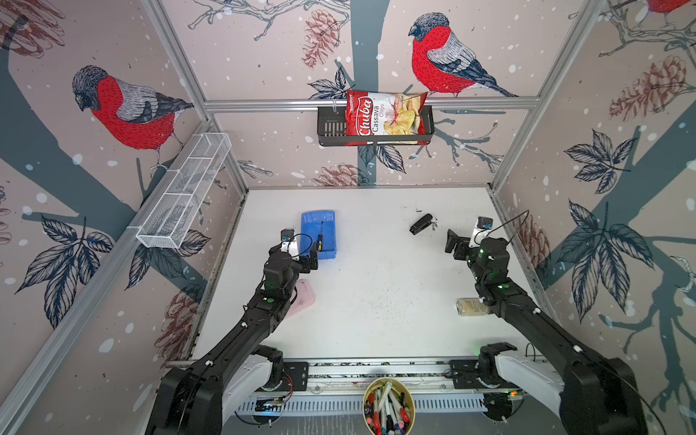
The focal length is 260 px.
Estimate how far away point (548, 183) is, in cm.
92.4
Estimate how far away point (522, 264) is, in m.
1.000
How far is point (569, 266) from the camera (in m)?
0.842
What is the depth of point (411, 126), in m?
0.890
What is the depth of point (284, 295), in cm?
64.8
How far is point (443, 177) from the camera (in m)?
1.251
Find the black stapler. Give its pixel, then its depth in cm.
(425, 222), 106.0 cm
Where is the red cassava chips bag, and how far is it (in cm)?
(367, 113), 89.0 cm
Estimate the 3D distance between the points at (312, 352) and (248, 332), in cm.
37.4
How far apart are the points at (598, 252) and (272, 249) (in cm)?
92.4
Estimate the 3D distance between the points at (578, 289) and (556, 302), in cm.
11.7
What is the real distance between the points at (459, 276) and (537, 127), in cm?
63.8
